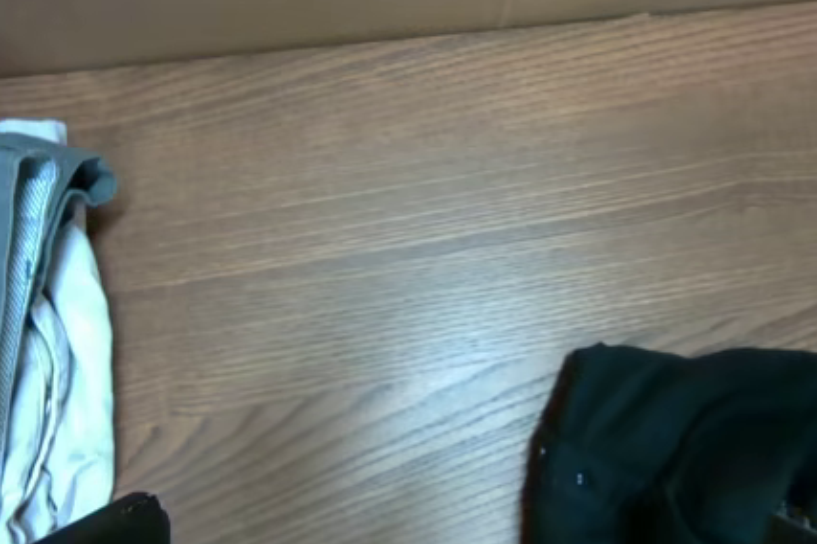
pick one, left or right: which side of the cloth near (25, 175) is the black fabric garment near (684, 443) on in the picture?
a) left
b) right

b)

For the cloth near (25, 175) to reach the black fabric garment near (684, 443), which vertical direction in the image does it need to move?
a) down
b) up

a)

